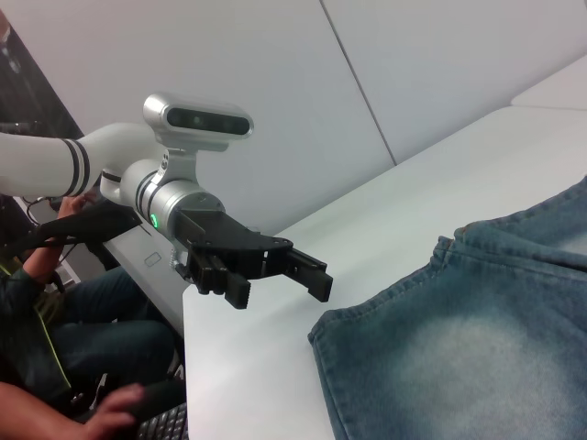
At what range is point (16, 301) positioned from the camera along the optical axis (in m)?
1.361

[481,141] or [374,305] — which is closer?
[374,305]

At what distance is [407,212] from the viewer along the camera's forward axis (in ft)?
2.326

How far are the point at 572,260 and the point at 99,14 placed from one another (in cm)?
64.5

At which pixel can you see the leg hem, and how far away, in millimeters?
(337, 318), 536 millimeters

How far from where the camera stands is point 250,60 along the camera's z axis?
80.9 centimetres

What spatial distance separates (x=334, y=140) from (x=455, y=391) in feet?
1.796

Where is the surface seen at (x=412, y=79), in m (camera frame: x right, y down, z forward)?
(0.177, -0.223, 0.876)

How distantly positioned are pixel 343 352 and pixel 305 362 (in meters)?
0.042

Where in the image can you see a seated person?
[55,368]

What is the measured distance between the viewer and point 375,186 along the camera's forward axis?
0.856 m

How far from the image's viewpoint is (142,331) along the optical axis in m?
1.491

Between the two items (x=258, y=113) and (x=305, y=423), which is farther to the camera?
(x=258, y=113)

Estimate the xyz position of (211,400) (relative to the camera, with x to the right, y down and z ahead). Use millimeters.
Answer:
(-85, 174, 543)

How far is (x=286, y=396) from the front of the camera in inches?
19.12

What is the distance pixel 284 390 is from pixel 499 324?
0.632ft

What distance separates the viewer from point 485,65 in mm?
896

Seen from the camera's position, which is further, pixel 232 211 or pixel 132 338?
pixel 132 338

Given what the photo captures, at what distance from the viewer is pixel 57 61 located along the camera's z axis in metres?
0.749
